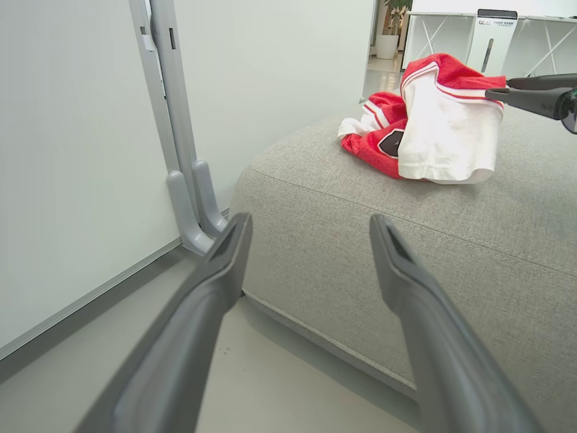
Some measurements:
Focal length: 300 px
[request] Please report the distance between the lens and the surface at <6, 257>. Round it. Answer in a sentence.
[reply] The surface at <6, 257> sits about 43 centimetres away.
[request] Can you tell if the surface at <95, 314> is closer to the camera than the surface at <374, 405>? (Y/N)
[reply] N
[request] i need the depth for the surface at <425, 95>
Round it. Tell me briefly.
[reply] 31 centimetres.
[request] Checking: how far is the surface at <56, 104> from the surface at <425, 95>? Round it. Tell me briefly.
[reply] approx 50 centimetres
[request] Between the surface at <569, 243> and the surface at <56, 104>, which is at greater depth? Tell me briefly.
[reply] The surface at <56, 104>, I'd say.
[request] Give me the depth of the surface at <471, 243>. Round it. Answer in a sentence.
[reply] The surface at <471, 243> sits about 28 centimetres away.
